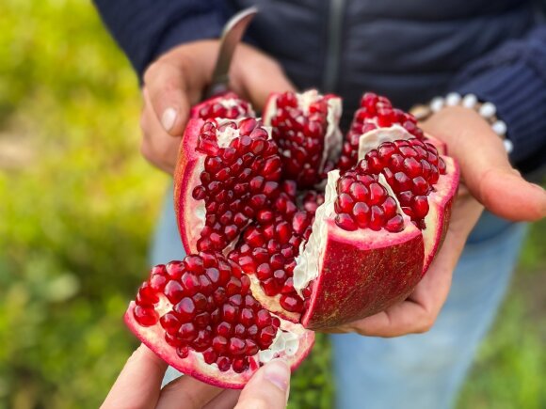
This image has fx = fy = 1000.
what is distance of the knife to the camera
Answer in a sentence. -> The camera is 58.3 cm from the knife.
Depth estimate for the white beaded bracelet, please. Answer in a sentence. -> It's about 59.6 cm away.
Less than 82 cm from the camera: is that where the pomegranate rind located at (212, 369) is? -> yep
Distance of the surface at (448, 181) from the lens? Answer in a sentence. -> The camera is 51.1 cm from the surface at (448, 181).
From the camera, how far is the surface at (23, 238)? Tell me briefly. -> 78.8 cm or so.
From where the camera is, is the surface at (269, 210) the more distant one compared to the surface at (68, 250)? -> nope
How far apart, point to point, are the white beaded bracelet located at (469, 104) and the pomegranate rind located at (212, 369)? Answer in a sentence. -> They're about 23.1 cm apart.
